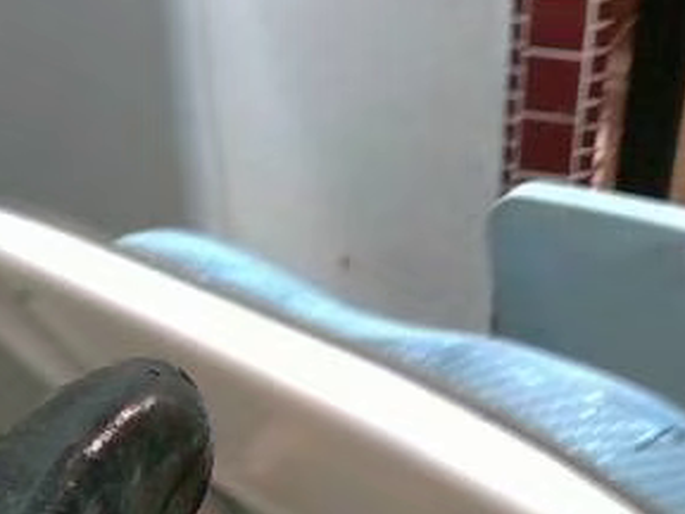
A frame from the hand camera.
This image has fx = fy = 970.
The range offset of the spot at pixel column 548, row 1 beyond the spot at pixel column 172, row 334 is 45.0 centimetres.
The depth of the spot at pixel column 288, row 193 is 93.8 centimetres.
The extra depth of the spot at pixel column 3, row 308 over the spot at pixel column 405, row 412 is 17.7 centimetres.
Seen from the camera, the spot at pixel column 455, row 391 lies at a depth of 25.8 centimetres.
The depth of the spot at pixel column 441, row 79 is 83.2 centimetres.
